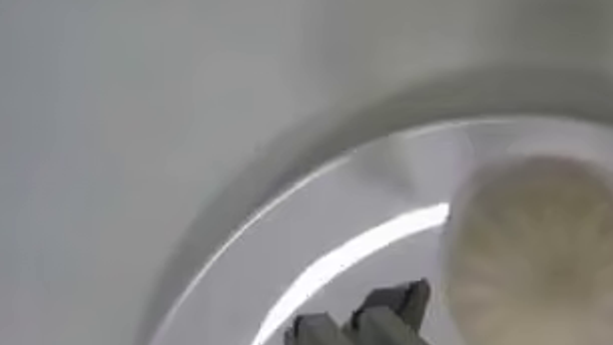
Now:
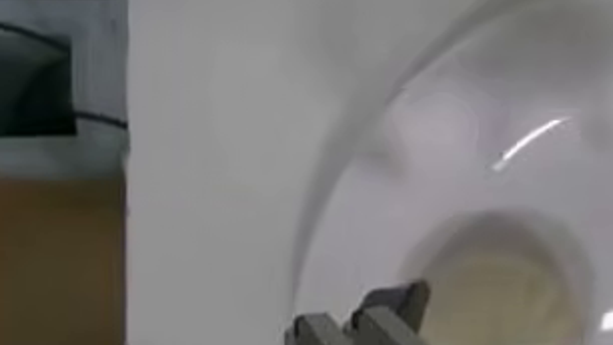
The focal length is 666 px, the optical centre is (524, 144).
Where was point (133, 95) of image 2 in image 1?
out of view
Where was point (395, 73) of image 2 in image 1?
[239, 206]
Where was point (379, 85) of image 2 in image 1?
[222, 219]
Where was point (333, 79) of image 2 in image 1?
[172, 212]
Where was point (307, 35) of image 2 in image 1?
[146, 164]
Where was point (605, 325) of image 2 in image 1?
out of view
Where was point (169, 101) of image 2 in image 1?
out of view
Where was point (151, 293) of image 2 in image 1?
out of view
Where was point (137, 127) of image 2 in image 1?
out of view
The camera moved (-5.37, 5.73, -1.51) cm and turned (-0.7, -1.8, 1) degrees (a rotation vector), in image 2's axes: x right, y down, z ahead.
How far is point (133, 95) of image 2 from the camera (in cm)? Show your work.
Match in image 1: out of view, so can't triangulate
Depth ~ 29.8 cm
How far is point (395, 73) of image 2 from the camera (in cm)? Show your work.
Match in image 1: (239, 206)
Lens distortion: small
Corrected for the turn = (239, 206) rotated by (0.7, 1.8, -1) degrees = (265, 202)
Parallax in x = 265 - 395 = -130 px
Pixels from centre = 265 - 524 = -259 px
Depth = (focal length * move right - pixels from centre * move ahead) / parallax = (666 * (-5.37) - (-259) * (-1.51)) / (-130) = (-3576.42 - 391.09) / (-130) = -3967.51 / (-130) = 30.5 cm
